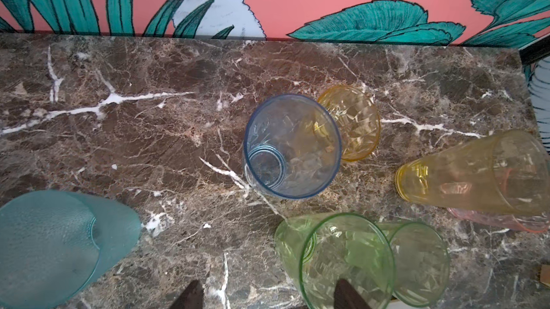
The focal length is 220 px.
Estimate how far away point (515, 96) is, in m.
0.425
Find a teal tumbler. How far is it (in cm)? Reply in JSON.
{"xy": [56, 237], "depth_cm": 16.1}
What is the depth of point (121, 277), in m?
0.261
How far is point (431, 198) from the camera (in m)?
0.282
